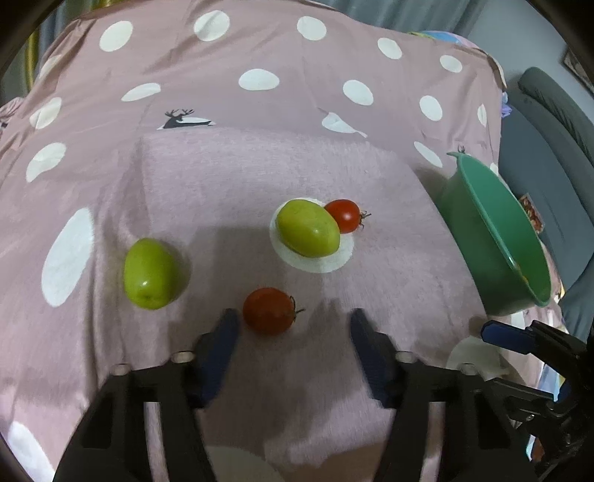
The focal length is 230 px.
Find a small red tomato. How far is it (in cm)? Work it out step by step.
Location: (347, 215)
Edge pixels: (340, 199), (357, 227)
Apparent span = √((357 − 340)² + (227 − 199)²) = 33 px
Real span ≈ 2.6 cm
Distance = focal length × real span / apparent span = 230 × 2.6 / 33 = 18.1 cm
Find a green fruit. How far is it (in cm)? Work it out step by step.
Location: (308, 230)
Edge pixels: (279, 211), (338, 247)
Apparent span = √((338 − 279)² + (247 − 211)²) = 69 px
Real span ≈ 4.7 cm
Distance = focal length × real span / apparent span = 230 × 4.7 / 69 = 15.7 cm
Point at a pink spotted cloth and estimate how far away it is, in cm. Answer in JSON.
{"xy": [174, 122], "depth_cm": 20.9}
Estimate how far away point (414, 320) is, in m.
0.153
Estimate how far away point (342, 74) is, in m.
0.350
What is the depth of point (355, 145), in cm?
21.7
